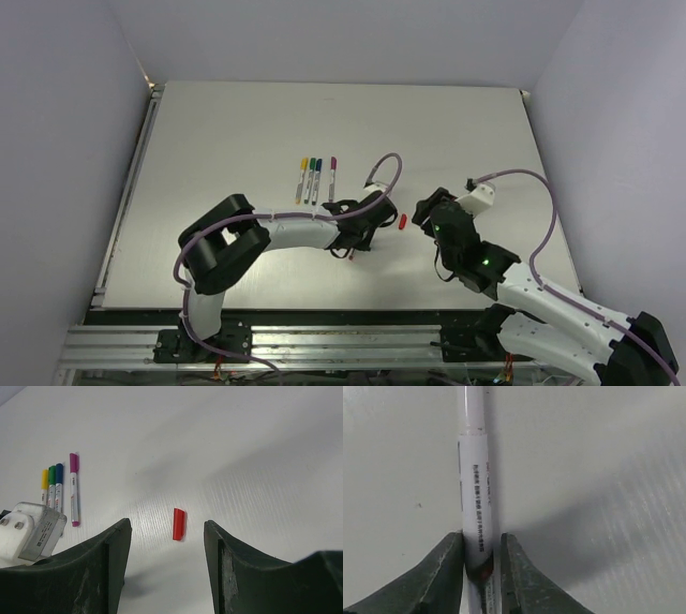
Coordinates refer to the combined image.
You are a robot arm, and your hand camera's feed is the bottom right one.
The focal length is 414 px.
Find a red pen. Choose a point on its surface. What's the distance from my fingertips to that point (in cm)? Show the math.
Where the fingertips would meet: pixel (500, 544), depth ≈ 14.9 cm
Red pen: pixel (476, 449), depth ≈ 13.9 cm
Ahead = object depth - fingertip depth = 13.9 - 14.9 = -1.0 cm
Right of the fingertips ≈ -0.8 cm
Down from the fingertips ≈ -3.3 cm
Straight-line distance = sqrt(ahead^2 + right^2 + down^2) = sqrt((-1.0)^2 + (-0.8)^2 + (-3.3)^2) = 3.5 cm
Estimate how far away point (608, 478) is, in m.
0.144
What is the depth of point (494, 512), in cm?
14.8
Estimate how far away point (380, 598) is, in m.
0.087
